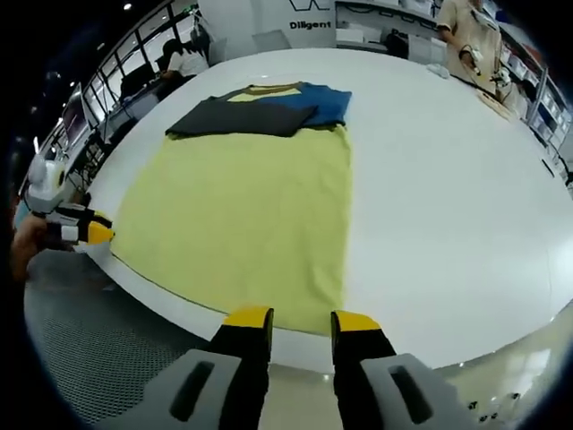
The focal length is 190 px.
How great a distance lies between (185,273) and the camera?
15.4 cm

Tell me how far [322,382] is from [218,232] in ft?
0.526

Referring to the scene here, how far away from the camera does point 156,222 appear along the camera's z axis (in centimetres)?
18.8

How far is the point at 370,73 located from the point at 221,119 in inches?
17.10

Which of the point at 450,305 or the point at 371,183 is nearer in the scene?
the point at 450,305

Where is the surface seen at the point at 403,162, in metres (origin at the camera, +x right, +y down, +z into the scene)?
(0.127, -0.075, 0.192)

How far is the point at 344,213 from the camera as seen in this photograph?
0.544 feet

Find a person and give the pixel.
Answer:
(470, 40)

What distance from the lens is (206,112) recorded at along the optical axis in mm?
305

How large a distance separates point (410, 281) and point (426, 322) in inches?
1.53

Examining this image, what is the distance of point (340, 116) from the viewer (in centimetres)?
22.6

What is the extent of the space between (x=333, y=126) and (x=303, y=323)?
23.2cm

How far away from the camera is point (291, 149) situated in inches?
8.49

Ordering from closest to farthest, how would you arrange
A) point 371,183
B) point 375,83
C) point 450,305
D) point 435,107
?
point 450,305 → point 371,183 → point 435,107 → point 375,83

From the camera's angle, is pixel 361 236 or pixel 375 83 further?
pixel 375 83

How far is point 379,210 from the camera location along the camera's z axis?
16.5 centimetres

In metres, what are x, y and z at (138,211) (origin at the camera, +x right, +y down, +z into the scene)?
(-0.232, -0.019, 0.203)

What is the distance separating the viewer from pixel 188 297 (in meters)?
0.143
